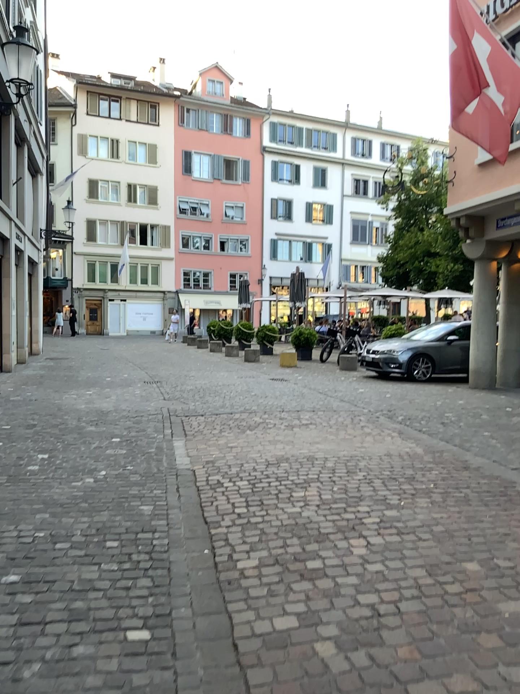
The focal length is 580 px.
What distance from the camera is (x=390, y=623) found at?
247 cm

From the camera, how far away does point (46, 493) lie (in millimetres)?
4254

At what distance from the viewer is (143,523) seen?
147 inches

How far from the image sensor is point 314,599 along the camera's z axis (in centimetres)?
270

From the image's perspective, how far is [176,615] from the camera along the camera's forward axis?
2.59 m

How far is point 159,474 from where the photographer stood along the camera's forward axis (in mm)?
4828

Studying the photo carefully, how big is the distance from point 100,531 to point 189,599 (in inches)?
41.6

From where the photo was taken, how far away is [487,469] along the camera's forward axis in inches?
194

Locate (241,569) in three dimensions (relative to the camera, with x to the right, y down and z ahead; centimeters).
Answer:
(-9, 122, 305)

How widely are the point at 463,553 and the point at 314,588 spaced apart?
0.95 metres

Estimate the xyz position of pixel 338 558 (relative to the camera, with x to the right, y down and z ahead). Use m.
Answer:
(0.43, 1.19, 3.14)

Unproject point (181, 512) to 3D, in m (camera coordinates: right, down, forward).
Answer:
(-0.53, 1.19, 3.95)

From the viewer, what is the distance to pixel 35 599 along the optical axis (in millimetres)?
2701

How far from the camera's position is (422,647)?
2.28 meters
